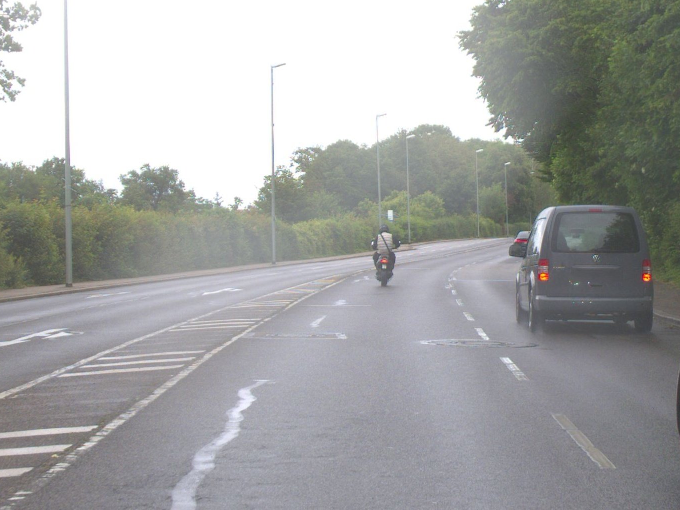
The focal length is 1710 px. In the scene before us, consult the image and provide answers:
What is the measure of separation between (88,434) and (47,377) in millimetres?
4245

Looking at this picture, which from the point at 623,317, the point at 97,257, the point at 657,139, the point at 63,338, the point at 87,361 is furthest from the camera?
the point at 97,257

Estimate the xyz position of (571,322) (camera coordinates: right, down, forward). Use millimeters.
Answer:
(3189, 922, 23598)

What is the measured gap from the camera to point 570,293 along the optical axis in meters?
23.5

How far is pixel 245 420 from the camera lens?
12.1 meters

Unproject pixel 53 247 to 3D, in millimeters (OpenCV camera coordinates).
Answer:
(-8743, -249, 52316)

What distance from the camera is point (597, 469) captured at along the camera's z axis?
994cm

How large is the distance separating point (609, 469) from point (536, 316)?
544 inches

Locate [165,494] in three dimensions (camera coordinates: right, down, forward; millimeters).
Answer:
(-911, 1239, 8949)

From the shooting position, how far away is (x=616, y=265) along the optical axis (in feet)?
76.8

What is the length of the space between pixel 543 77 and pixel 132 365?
37.4 m

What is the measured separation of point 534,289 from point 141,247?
36373mm

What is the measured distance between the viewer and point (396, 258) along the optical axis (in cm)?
4492

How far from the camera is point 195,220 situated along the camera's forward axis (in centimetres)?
7412

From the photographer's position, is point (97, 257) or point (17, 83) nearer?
point (17, 83)

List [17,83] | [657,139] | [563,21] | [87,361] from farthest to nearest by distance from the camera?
[563,21] > [657,139] > [17,83] > [87,361]

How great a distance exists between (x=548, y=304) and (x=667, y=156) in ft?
68.6

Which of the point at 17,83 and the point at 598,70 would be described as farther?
the point at 598,70

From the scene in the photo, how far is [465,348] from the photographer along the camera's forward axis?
1917cm

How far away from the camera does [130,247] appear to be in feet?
199

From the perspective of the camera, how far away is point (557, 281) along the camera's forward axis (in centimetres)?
2359

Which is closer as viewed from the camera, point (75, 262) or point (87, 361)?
point (87, 361)

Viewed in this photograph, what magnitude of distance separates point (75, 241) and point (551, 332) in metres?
33.7
